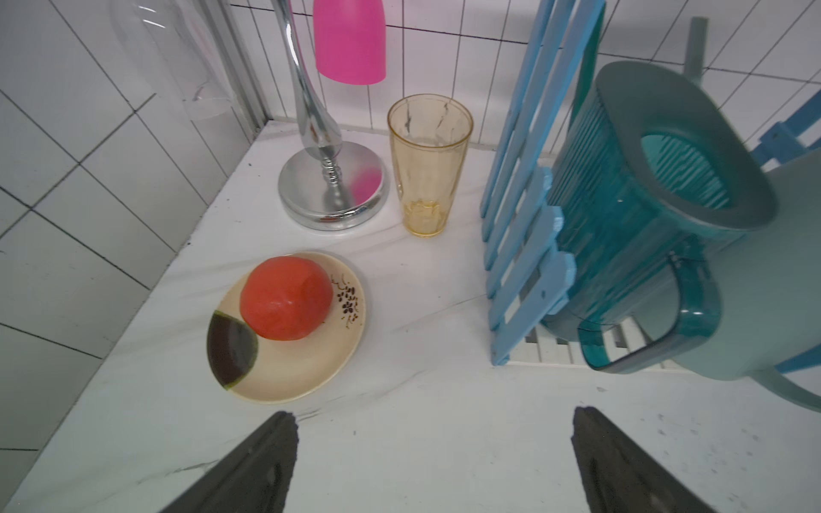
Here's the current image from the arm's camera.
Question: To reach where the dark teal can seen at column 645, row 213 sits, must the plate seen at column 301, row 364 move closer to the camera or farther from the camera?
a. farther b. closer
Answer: b. closer

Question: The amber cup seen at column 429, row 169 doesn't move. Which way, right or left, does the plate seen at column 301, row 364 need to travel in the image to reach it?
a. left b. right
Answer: b. right

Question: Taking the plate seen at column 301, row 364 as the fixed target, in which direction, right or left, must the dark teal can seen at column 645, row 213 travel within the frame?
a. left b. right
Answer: a. left

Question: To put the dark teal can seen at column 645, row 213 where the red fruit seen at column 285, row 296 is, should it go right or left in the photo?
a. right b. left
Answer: b. left

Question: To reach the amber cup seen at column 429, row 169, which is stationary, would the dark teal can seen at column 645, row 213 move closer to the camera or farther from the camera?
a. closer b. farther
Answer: b. farther

